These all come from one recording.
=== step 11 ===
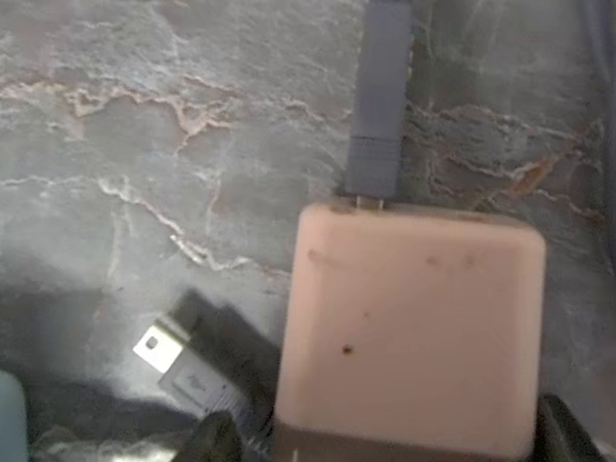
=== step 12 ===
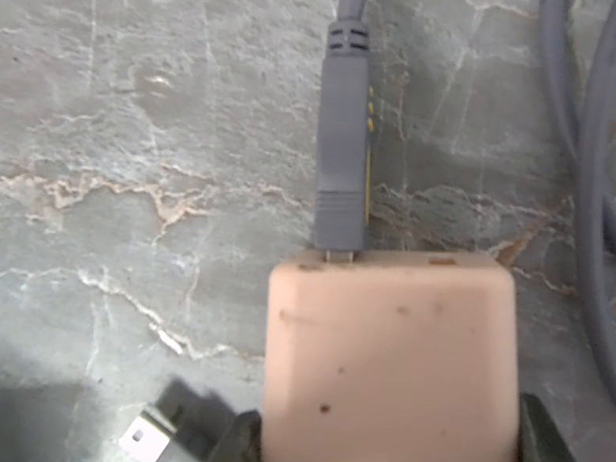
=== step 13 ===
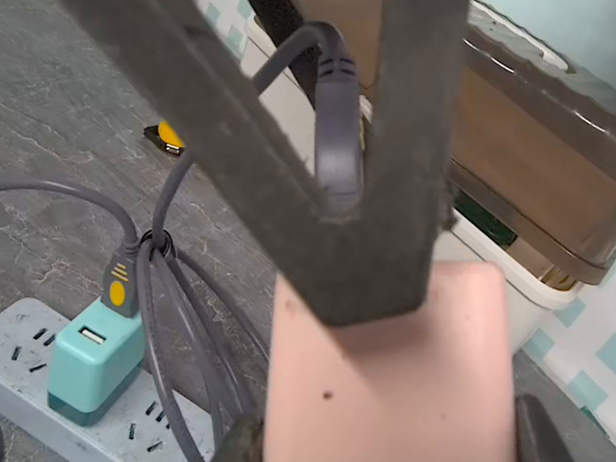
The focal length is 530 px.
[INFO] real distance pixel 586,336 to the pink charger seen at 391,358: 47.6 cm
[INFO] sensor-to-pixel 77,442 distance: 29.0 cm
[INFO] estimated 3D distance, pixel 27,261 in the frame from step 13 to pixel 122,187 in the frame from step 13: 9.8 cm
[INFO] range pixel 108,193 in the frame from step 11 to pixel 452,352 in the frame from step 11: 8.6 cm
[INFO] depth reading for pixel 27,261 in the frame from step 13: 37.6 cm
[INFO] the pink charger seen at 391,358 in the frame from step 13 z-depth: 8.8 cm
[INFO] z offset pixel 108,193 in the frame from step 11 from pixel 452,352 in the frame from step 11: 4.0 cm
